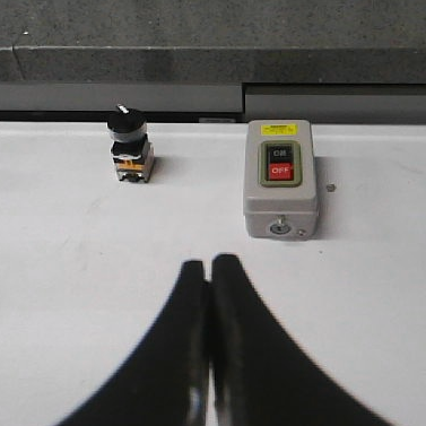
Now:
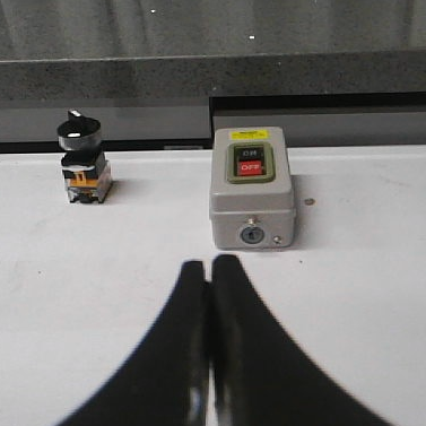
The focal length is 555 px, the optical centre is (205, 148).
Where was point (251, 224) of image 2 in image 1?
[279, 222]
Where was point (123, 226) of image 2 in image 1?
[167, 208]
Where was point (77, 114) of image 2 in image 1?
[124, 110]
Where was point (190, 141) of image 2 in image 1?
[223, 114]
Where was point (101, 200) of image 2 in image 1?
[146, 179]
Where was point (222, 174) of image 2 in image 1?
[255, 175]
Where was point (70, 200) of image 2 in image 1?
[119, 179]
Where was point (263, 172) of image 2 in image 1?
[291, 176]
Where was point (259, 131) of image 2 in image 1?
[288, 125]
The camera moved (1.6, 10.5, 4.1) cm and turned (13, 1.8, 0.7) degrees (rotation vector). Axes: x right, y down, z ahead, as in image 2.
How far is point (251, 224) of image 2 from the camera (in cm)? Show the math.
Same point in image 1: (279, 222)
Lens distortion: small
Without the rotation = (279, 222) rotated by (-13, -1.8, -0.7) degrees = (267, 355)
Parallax in y = 355 − 224 = 131 px
Pixels from centre = 355 − 148 = 207 px
Depth = (focal length × move down − pixels from centre × move ahead) ÷ parallax = (555 × 10.5 − 207 × 4.1) ÷ 131 = (5827.5 − 848.7) ÷ 131 = 4978.8 ÷ 131 = 38.0 cm
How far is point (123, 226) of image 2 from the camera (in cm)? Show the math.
Same point in image 1: (167, 208)
Lens distortion: small
Without the rotation = (167, 208) rotated by (-13, -1.8, -0.7) degrees = (148, 342)
Parallax in y = 342 − 226 = 116 px
Pixels from centre = 342 − 148 = 194 px
Depth = (focal length × move down − pixels from centre × move ahead) ÷ parallax = (555 × 10.5 − 194 × 4.1) ÷ 116 = (5827.5 − 795.4) ÷ 116 = 5032.1 ÷ 116 = 43.4 cm
